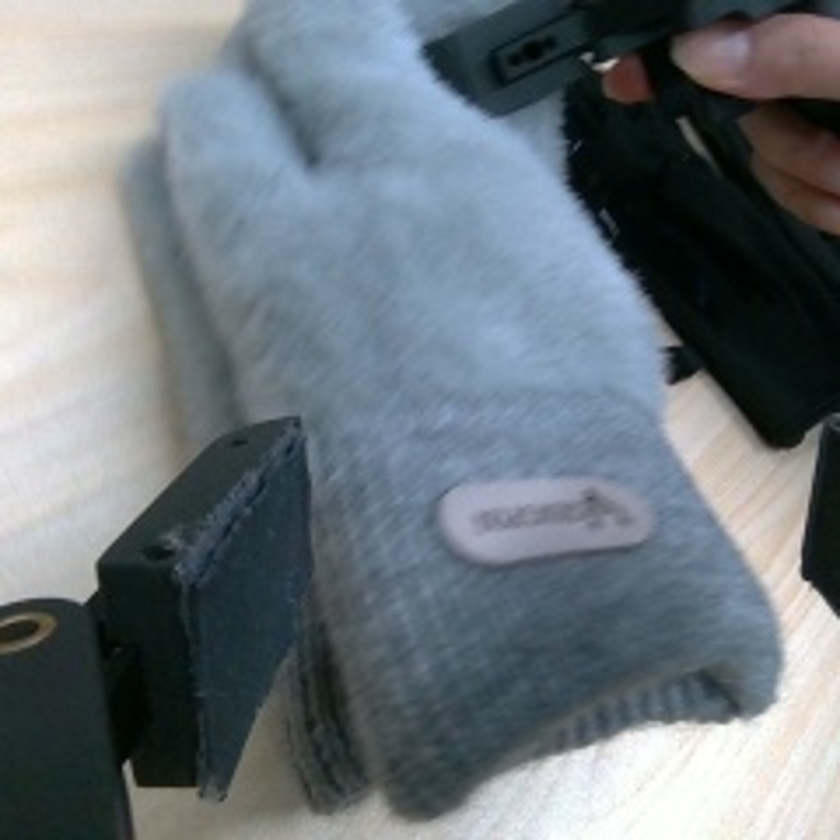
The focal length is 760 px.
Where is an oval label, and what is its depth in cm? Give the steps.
Pixel: (544, 519)
Endpoints: (443, 529), (645, 506)
Apparent size = sqrt((645 - 443)^2 + (529 - 506)^2) = 203 px
Physical size: about 3.5 cm
Distance = focal length * physical size / apparent size = 760 * 3.5 / 203 = 13.1 cm
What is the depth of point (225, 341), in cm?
16.6
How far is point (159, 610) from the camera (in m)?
0.065
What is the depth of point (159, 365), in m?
0.175
